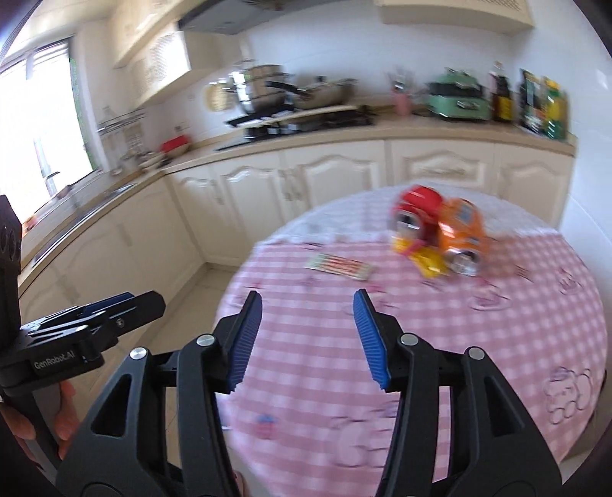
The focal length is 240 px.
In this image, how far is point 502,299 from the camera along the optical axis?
199mm

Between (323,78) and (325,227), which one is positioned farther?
(323,78)

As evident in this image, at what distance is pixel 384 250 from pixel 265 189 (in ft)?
2.596

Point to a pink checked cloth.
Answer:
[497,344]

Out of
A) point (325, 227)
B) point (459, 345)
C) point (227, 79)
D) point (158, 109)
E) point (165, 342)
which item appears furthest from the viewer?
point (158, 109)

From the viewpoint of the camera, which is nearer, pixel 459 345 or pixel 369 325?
pixel 369 325

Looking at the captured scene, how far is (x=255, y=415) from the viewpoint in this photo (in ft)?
0.540

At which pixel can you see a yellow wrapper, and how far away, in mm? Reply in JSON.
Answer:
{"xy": [428, 262], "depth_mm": 261}

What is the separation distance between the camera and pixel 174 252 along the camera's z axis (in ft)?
4.310

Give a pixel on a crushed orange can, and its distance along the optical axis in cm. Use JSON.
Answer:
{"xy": [463, 237], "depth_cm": 22.8}

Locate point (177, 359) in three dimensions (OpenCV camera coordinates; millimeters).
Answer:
(-44, 42, 63)

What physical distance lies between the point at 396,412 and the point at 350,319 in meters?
0.116

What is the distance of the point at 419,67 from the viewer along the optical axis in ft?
2.964

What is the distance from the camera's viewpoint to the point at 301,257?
35.6 centimetres

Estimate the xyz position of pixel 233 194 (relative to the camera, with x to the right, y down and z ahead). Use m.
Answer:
(-0.362, -0.204, 1.107)

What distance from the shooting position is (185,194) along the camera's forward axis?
1.240 meters

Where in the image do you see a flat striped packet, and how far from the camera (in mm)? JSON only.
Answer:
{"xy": [340, 267], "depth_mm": 316}

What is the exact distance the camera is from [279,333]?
24.5 cm

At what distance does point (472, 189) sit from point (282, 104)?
959mm

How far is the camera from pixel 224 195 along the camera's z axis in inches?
44.61

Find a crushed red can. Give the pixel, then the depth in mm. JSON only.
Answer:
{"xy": [415, 214], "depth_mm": 296}

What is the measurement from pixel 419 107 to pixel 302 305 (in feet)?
4.049
